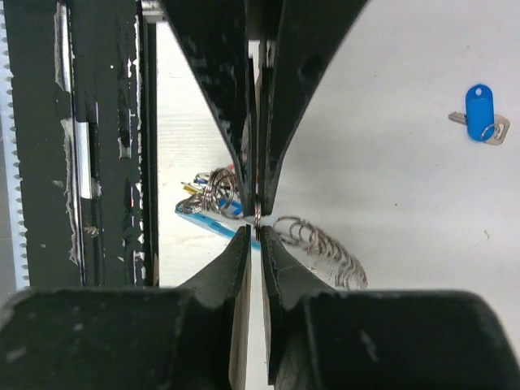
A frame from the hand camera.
As seen in the photo, from the blue tag seen at x=479, y=109 the gripper is off to the left.
Centring the silver key seen at x=502, y=125 horizontally in the photo means moving it to the left.
